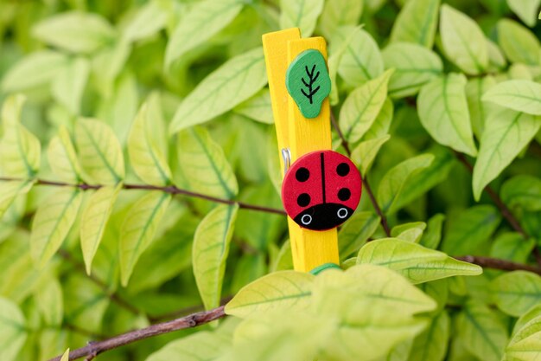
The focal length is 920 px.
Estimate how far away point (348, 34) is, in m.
0.232
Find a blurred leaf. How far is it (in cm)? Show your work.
Pixel: (213, 252)
Opposite edges: (205, 307), (220, 205)
Span in pixels = √((220 − 205)² + (307 − 205)²) = 103 px
Physical span ≈ 2.4 cm
Distance from the camera = focal length × physical span ÷ span in pixels = 920 × 2.4 ÷ 103 = 21.4 cm
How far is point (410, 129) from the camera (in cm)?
26.3
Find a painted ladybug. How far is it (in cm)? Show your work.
Pixel: (321, 190)
Opposite edges: (291, 217), (352, 162)
Span in pixels = √((352 − 291)² + (217 − 162)²) = 82 px
Physical span ≈ 1.7 cm
Distance from the camera = focal length × physical span ÷ span in pixels = 920 × 1.7 ÷ 82 = 19.1 cm
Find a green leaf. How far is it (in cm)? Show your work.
Pixel: (414, 261)
Opposite edges: (360, 249), (480, 273)
Span in pixels = √((480 − 360)² + (273 − 249)²) = 122 px
Physical span ≈ 2.5 cm
Distance from the camera = focal length × physical span ÷ span in pixels = 920 × 2.5 ÷ 122 = 18.9 cm
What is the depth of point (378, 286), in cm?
17.2
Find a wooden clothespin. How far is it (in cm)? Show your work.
Pixel: (308, 149)
Opposite edges: (290, 29), (325, 267)
Span in pixels = √((325 − 290)² + (267 − 29)²) = 241 px
Physical span ≈ 4.9 cm
Distance from the camera = focal length × physical span ÷ span in pixels = 920 × 4.9 ÷ 241 = 18.7 cm
